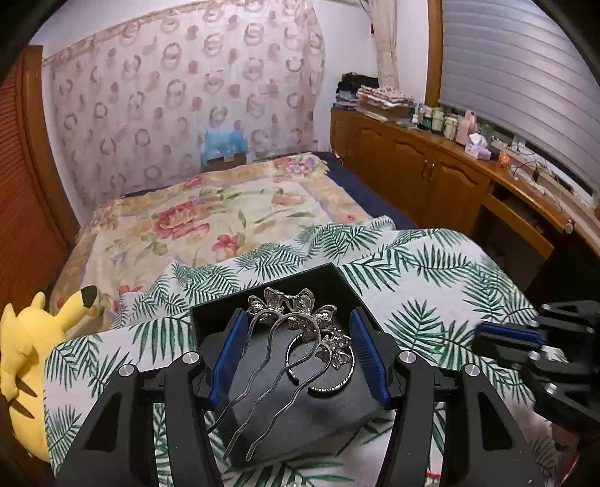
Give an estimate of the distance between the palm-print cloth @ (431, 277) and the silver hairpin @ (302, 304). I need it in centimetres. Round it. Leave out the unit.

21

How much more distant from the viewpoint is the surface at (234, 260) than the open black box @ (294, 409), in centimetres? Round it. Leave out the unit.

51

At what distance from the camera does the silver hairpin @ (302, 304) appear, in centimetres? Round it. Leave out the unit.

13

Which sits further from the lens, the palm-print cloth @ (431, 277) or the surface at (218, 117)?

surface at (218, 117)

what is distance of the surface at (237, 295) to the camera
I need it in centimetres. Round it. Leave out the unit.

18

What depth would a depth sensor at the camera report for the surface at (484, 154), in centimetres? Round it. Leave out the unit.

86

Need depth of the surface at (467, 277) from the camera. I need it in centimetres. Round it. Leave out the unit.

26

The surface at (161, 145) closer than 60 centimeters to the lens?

no

